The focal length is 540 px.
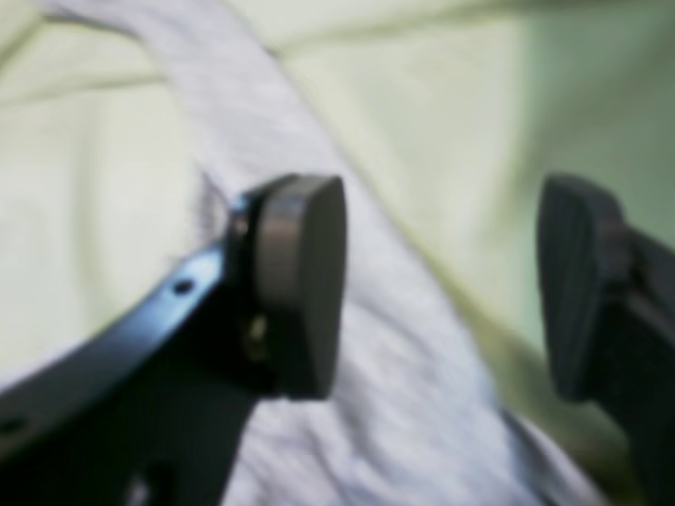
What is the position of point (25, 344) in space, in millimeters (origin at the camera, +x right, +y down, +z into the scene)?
(-180, 54, 355)

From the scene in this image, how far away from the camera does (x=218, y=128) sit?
36.4 centimetres

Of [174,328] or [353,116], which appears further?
[353,116]

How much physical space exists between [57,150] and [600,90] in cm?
39.0

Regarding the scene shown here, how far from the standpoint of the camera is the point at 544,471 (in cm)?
17.6

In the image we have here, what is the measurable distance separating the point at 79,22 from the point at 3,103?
3.77 inches

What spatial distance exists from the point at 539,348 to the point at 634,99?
0.384 feet

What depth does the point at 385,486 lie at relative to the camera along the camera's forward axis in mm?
196

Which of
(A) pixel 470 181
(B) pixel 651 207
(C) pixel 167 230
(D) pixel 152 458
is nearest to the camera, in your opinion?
(D) pixel 152 458

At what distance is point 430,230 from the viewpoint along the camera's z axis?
24.0 cm

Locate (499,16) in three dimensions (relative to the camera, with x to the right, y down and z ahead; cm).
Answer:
(8.5, -12.4, 26.9)

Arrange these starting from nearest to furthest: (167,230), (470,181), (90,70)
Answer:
1. (470,181)
2. (167,230)
3. (90,70)

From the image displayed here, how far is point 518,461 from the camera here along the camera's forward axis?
18.1 centimetres

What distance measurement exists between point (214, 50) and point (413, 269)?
248 millimetres

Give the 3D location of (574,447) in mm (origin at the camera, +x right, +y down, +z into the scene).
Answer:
(82, 68, 176)

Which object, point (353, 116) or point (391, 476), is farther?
point (353, 116)

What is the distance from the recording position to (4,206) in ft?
1.45

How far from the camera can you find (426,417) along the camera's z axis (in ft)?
0.67

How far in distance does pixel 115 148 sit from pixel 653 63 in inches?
13.72

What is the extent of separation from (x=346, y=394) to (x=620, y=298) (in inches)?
6.51

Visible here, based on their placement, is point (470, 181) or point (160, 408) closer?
point (160, 408)

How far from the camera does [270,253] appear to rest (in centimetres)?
8.6

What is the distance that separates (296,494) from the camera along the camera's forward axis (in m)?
0.22
